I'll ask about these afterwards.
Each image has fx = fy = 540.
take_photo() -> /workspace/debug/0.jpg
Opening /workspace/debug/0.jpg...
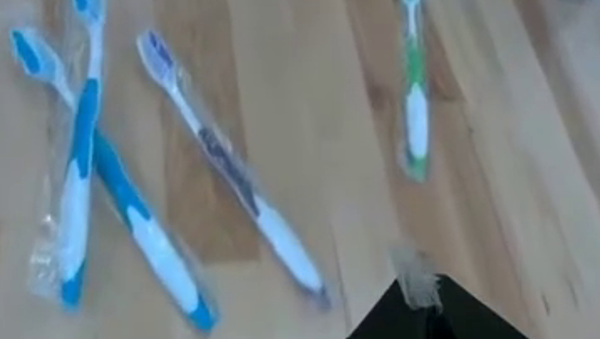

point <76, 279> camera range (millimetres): 256
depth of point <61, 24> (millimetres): 329
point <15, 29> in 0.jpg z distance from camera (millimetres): 303
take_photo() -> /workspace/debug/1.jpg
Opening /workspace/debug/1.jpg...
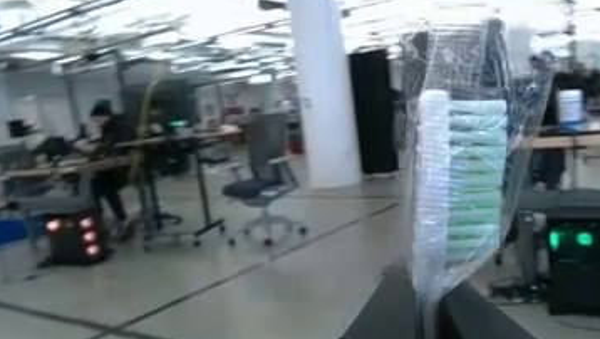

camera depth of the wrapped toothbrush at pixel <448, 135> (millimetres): 94
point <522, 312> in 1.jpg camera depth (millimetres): 2585
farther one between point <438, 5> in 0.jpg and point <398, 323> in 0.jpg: point <438, 5> in 0.jpg
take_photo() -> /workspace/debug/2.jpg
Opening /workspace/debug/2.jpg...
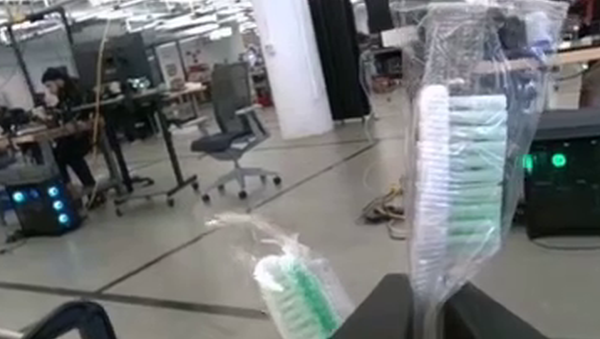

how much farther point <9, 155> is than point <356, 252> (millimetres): 2489
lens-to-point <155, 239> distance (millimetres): 4042
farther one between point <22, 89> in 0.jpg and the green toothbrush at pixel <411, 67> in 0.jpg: green toothbrush at pixel <411, 67> in 0.jpg
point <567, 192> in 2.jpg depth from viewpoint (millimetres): 2450
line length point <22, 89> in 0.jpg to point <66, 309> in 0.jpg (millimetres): 121
